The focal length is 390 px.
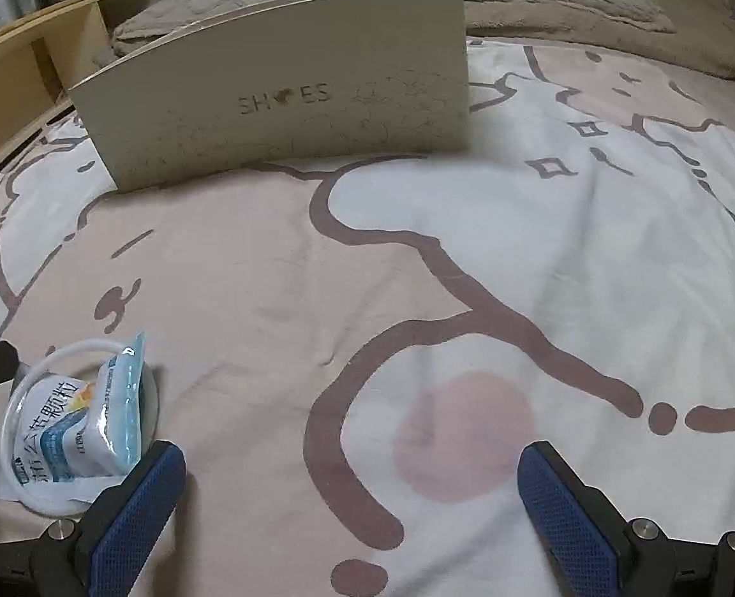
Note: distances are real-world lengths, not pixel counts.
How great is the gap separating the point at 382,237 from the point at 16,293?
264 mm

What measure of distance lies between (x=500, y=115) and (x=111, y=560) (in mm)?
348

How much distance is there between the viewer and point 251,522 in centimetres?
9.6

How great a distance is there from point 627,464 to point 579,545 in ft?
0.15

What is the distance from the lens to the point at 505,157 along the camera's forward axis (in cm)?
23.2

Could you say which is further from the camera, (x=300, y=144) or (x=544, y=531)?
(x=300, y=144)

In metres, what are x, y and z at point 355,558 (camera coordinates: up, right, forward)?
(-0.068, -0.003, 0.087)

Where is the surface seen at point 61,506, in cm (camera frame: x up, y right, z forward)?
(-7.4, -11.3, 9.7)

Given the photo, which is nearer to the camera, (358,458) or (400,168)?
(358,458)

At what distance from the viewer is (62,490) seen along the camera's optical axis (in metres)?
0.10

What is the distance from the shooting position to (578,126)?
0.871ft

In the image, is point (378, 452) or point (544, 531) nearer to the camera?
point (544, 531)

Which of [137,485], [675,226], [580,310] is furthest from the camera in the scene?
[675,226]

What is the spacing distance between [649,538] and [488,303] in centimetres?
10.5

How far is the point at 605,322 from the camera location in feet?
0.45

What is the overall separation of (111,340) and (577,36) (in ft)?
3.11

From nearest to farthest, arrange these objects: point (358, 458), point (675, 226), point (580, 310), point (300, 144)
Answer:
1. point (358, 458)
2. point (580, 310)
3. point (675, 226)
4. point (300, 144)

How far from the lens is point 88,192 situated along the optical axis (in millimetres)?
310

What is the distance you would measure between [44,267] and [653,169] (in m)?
0.45

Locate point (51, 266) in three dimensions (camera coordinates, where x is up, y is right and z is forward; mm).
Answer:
(29, -227, 218)

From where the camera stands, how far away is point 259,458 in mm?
111

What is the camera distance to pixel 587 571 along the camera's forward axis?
0.06 metres

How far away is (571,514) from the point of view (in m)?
0.07
